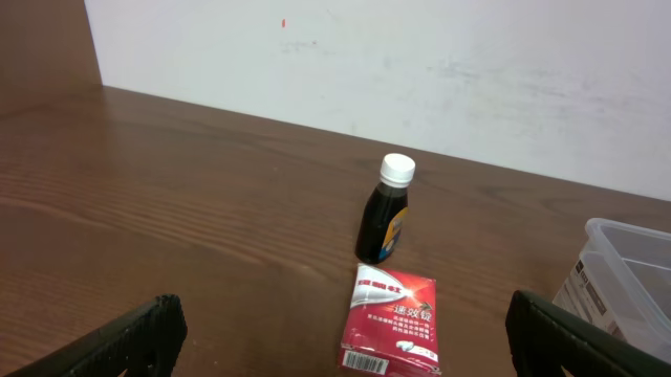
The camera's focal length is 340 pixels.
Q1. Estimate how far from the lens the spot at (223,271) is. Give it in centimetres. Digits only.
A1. 31.5

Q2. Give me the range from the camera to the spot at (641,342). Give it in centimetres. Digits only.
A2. 20.7

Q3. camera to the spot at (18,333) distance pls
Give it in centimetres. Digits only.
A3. 24.0

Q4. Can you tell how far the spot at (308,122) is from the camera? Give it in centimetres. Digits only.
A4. 60.9

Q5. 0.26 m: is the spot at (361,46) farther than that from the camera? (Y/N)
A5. Y

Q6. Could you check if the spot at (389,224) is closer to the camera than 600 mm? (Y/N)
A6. Y

